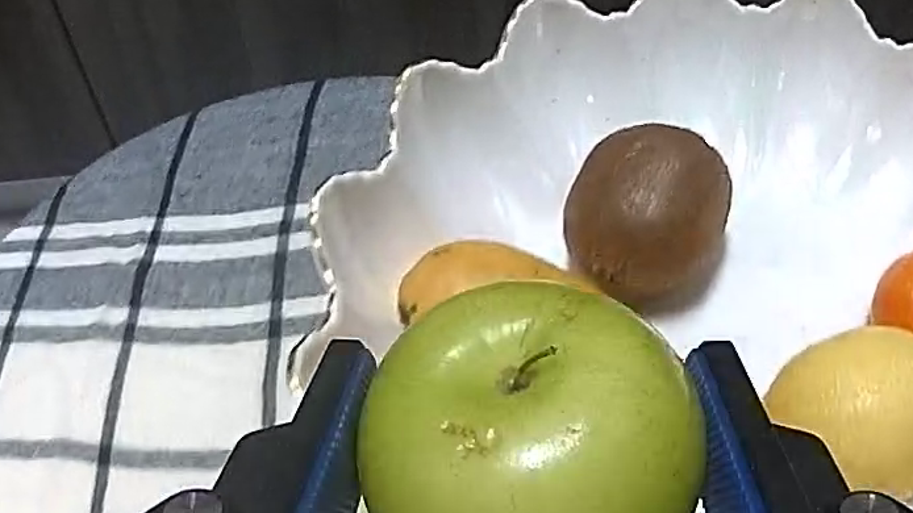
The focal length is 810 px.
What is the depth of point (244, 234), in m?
0.327
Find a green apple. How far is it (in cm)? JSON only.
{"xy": [534, 433], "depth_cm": 9.1}
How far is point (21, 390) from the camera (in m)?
0.267
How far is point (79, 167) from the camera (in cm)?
89.7
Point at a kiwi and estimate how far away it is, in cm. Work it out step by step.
Pixel: (643, 225)
Edge pixels: (567, 198), (724, 230)
Span in pixels = sqrt((724 - 567)**2 + (230 - 198)**2) = 160 px
Actual span ~ 5.5 cm
Depth = focal length * actual span / span in pixels = 810 * 5.5 / 160 = 27.8 cm
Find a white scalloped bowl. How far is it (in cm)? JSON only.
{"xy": [863, 147], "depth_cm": 31.5}
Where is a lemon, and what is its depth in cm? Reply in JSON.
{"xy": [878, 397], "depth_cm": 20.6}
